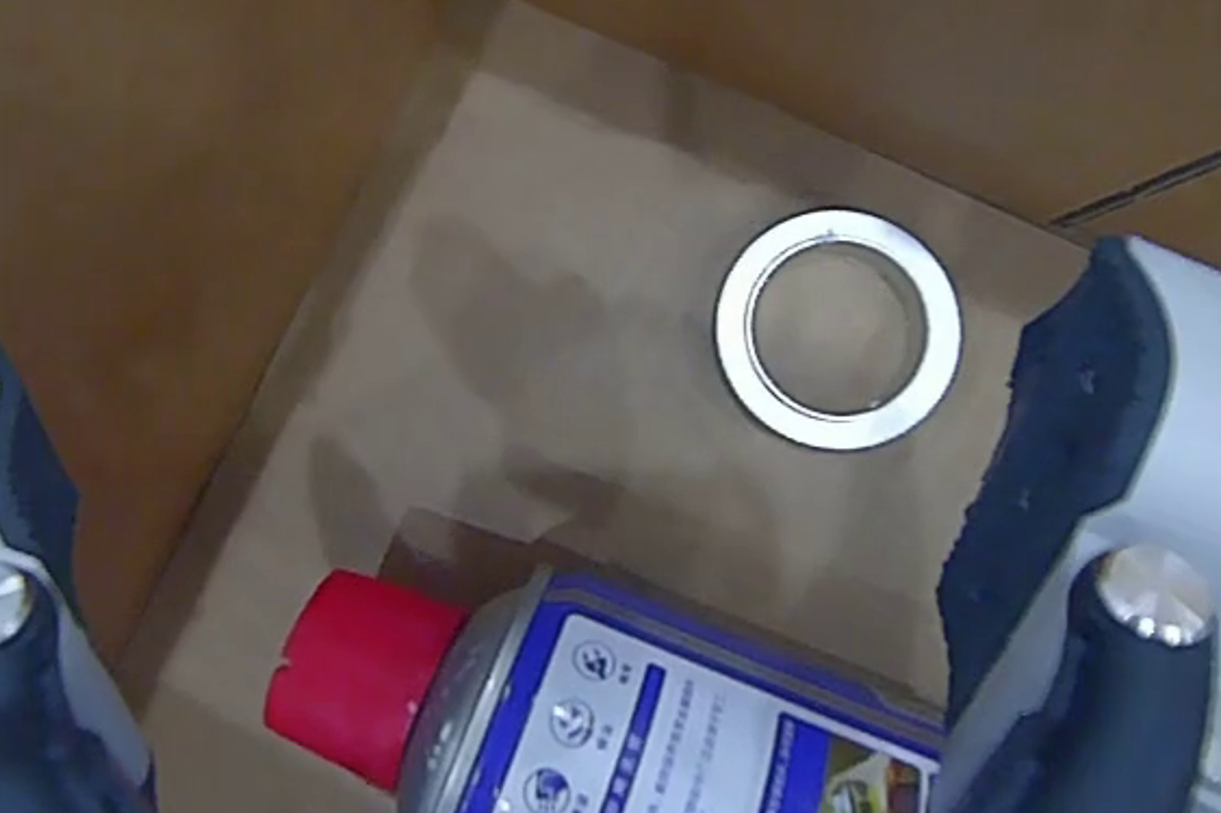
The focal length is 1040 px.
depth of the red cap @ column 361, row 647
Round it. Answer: Maybe 18 cm.
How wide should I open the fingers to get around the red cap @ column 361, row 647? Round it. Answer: About 3 cm.
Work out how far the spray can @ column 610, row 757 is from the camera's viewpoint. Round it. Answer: The spray can @ column 610, row 757 sits about 16 cm away.
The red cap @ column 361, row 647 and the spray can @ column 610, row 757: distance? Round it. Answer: roughly 5 cm
